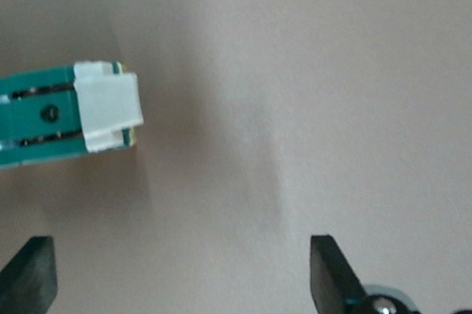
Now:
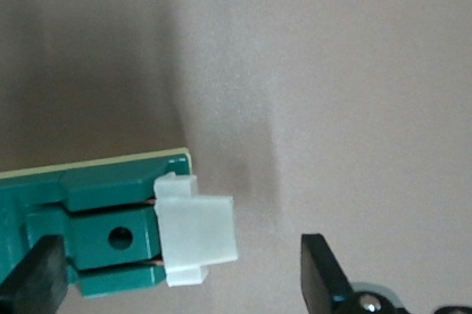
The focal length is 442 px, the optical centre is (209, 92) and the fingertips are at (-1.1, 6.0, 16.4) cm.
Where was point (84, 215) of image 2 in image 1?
[23, 98]
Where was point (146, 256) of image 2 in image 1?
[70, 127]
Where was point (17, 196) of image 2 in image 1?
out of view
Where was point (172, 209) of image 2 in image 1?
[88, 86]
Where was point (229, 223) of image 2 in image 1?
[132, 93]
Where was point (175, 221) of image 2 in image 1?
[90, 95]
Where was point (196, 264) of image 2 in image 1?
[107, 129]
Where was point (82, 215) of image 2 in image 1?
[21, 98]
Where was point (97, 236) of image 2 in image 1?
[32, 114]
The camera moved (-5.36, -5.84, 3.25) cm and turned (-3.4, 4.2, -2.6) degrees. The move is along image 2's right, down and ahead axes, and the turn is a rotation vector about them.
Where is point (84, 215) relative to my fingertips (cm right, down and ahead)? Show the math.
Match in image 1: (23, 98)
Lens distortion: small
Without the rotation = (23, 98) rotated by (3.4, -4.2, 2.6) degrees = (-16, 62)
Disparity in y = 62 - 215 = -153 px
Pixels from centre = 62 - 92 = -30 px
Depth = (focal length × move down - pixels from centre × move ahead) / disparity = (442 × (-5.84) - (-30) × 3.25) / (-153) = (-2581.28 - (-97.5)) / (-153) = -2483.78 / (-153) = 16.2 cm
Right of the camera = (x - centre x) × depth / focal length = (84 - 209) × 16.2 / 442 = -4.6 cm
Down from the camera = (y - centre y) × depth / focal length = (215 - 92) × 16.2 / 442 = 4.5 cm
From the fingertips = (right, down, depth) - fingertips = (-4.6, 4.5, 16.2) - (-1.1, 6.0, 16.4) = (-3.5, -1.5, -0.2) cm
Would closing now pinch that exact spot? maybe
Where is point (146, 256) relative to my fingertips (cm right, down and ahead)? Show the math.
Match in image 1: (70, 127)
Lens distortion: small
Without the rotation = (70, 127) rotated by (3.4, -4.2, 2.6) degrees = (33, 94)
Disparity in y = 94 - 256 = -162 px
Pixels from centre = 94 - 92 = 2 px
Depth = (focal length × move down - pixels from centre × move ahead) / disparity = (442 × (-5.84) - 2 × 3.25) / (-162) = (-2581.28 - 6.5) / (-162) = -2587.78 / (-162) = 16.0 cm
Right of the camera = (x - centre x) × depth / focal length = (146 - 209) × 16.0 / 442 = -2.3 cm
Down from the camera = (y - centre y) × depth / focal length = (256 - 92) × 16.0 / 442 = 5.9 cm
From the fingertips = (right, down, depth) - fingertips = (-2.3, 5.9, 16.0) - (-1.1, 6.0, 16.4) = (-1.2, -0.1, -0.4) cm
Would closing now pinch that exact spot? yes
